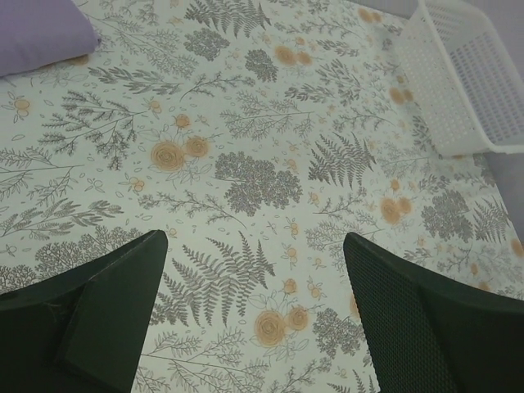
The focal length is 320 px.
How far away along the pointing direction is the purple cloth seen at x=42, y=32 from the gripper fingertips in centimetres? -> roughly 26.4 centimetres
In the photo, does the purple cloth appear to the left of the hand? -> yes
